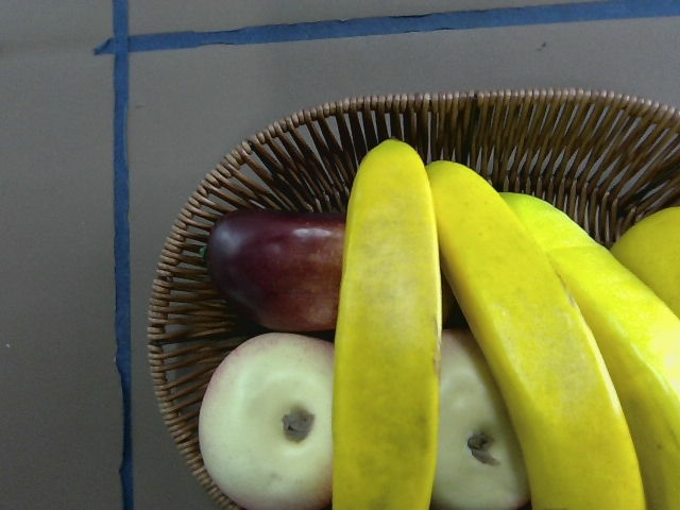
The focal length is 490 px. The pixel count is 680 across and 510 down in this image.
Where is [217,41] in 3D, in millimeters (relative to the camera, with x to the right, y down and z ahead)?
(-72, -123, 286)

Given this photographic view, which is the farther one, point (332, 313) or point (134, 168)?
point (134, 168)

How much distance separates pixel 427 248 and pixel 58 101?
0.823 feet

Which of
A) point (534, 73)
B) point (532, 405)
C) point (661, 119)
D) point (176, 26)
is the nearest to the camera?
point (532, 405)

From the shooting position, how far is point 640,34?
0.852 ft

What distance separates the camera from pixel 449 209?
20.9 cm

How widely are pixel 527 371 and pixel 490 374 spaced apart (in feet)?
0.092

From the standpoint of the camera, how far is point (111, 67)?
294mm

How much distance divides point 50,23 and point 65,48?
18 mm

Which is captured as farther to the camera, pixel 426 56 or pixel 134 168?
pixel 134 168

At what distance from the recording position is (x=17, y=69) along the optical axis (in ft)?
0.989

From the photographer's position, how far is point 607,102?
22.1cm

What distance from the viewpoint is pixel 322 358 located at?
0.713ft

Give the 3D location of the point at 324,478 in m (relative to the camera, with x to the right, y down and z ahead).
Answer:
(-0.007, 0.092, 0.201)

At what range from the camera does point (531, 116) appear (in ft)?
0.762

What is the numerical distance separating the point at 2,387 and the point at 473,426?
0.287 metres

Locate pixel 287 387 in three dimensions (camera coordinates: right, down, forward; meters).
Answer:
(-0.023, 0.057, 0.208)

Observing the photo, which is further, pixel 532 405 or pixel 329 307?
pixel 329 307

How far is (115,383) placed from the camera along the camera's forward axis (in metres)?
0.297

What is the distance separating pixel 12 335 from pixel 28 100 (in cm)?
14.6

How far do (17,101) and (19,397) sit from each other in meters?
0.184

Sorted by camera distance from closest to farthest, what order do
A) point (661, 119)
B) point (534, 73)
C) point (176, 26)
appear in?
point (661, 119), point (534, 73), point (176, 26)

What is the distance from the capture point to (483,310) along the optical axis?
0.183 meters
